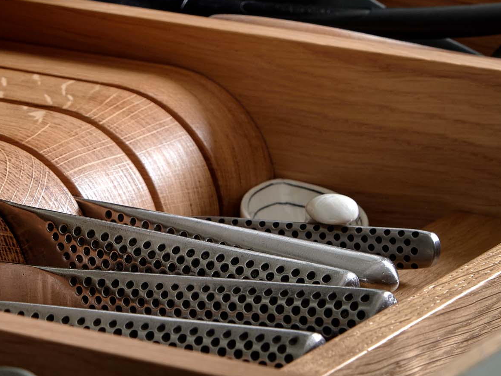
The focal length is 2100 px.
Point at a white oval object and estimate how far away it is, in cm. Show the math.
Location: (286, 201)
Edge pixels: (243, 199), (367, 214)
Size in pixels = √((367 - 243)² + (214 - 199)²) = 125 px
Physical size ≈ 4.7 cm
Distance = focal length × physical size / size in pixels = 2100 × 4.7 / 125 = 79.0 cm
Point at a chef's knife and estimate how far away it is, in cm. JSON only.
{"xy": [171, 294], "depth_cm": 65.7}
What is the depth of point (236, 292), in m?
0.650
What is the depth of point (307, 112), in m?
0.803
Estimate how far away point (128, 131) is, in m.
0.778
